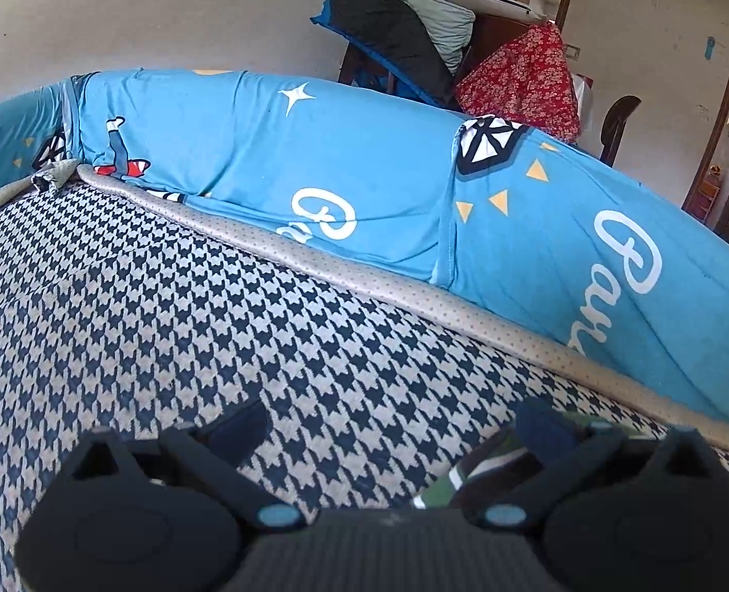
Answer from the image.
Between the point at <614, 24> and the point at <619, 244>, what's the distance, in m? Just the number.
3.945
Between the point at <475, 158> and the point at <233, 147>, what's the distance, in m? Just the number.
0.274
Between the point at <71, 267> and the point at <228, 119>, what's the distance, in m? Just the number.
0.248
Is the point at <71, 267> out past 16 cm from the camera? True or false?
True.
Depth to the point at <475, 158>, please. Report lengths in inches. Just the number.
12.7
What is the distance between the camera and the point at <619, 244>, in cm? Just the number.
29.2
